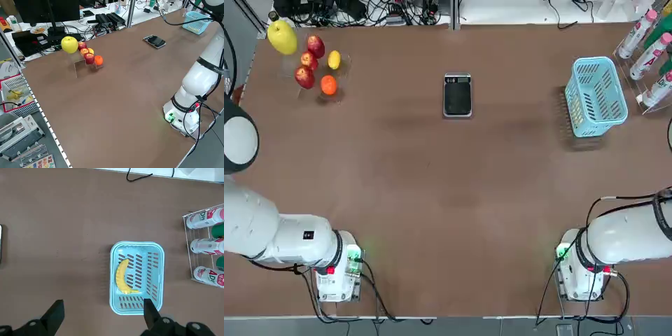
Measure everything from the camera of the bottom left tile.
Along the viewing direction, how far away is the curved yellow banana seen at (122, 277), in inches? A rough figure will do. roughly 25in
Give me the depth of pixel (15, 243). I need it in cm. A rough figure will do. roughly 61cm
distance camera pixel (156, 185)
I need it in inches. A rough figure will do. roughly 25in
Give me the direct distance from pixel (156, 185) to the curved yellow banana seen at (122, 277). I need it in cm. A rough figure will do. roughly 47cm
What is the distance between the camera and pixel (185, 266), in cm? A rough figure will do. roughly 67cm
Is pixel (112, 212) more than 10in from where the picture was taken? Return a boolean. true
